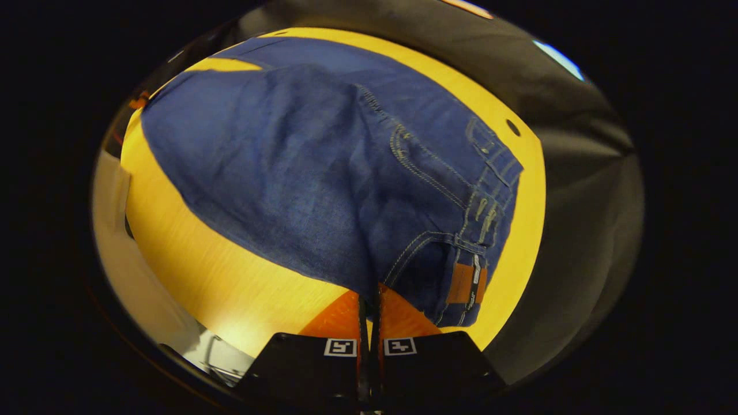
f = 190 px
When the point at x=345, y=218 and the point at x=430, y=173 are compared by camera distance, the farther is the point at x=430, y=173.
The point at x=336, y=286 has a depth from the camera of fifteen centimetres.
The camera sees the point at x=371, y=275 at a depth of sixteen centimetres.
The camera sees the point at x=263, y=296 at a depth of fourteen centimetres.
